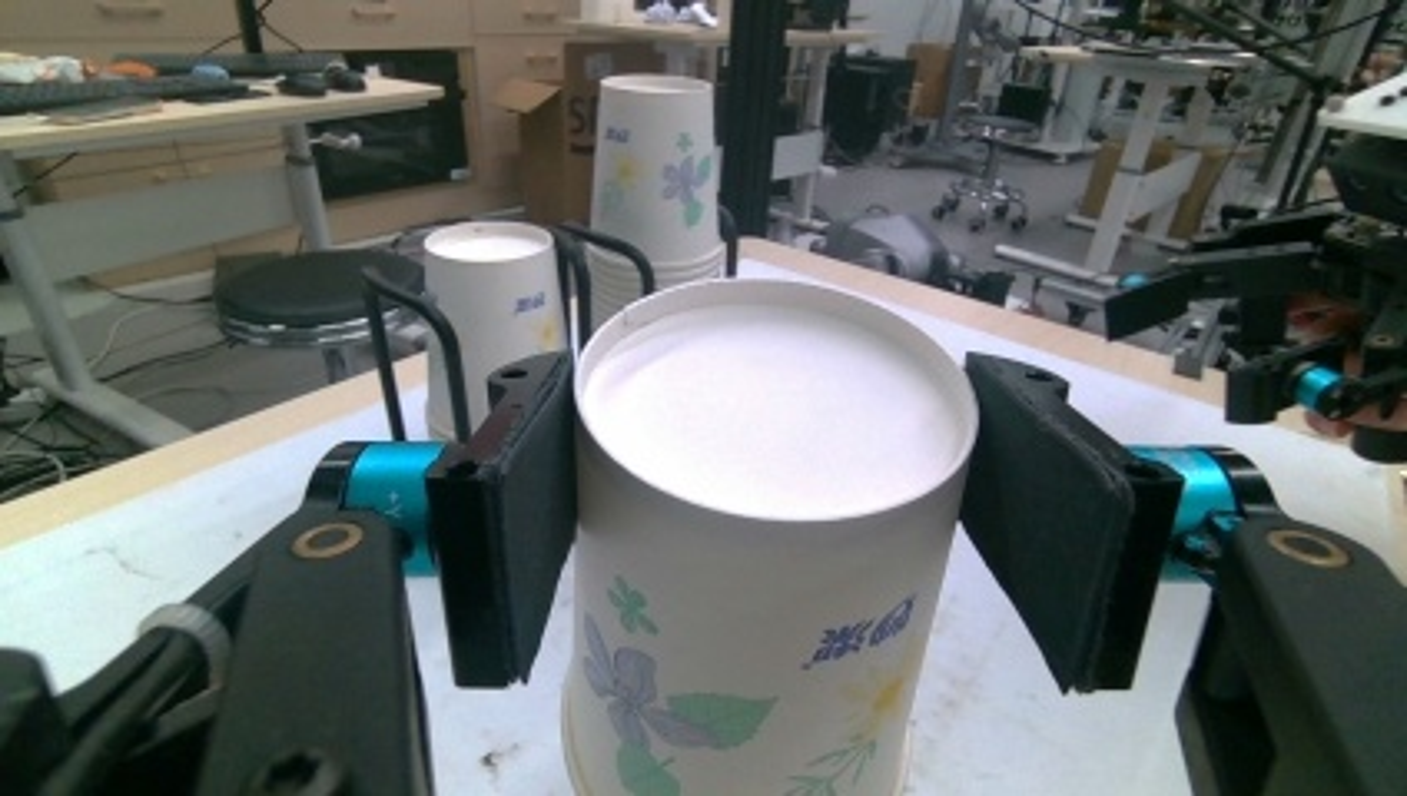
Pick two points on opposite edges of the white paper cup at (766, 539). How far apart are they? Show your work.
Real span: about 4.7 cm
Edges: (577, 533), (949, 545)
Apparent span = sqrt((949 - 577)^2 + (545 - 533)^2) = 372 px
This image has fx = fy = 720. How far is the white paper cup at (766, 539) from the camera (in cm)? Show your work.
Distance from the camera = focal length * real span / apparent span = 720 * 4.7 / 372 = 9.1 cm
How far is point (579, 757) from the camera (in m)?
0.12
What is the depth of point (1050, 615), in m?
0.08
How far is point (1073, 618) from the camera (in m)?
0.08
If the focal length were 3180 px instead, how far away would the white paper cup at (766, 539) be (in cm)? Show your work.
Distance from the camera = focal length * real span / apparent span = 3180 * 4.7 / 372 = 40.2 cm
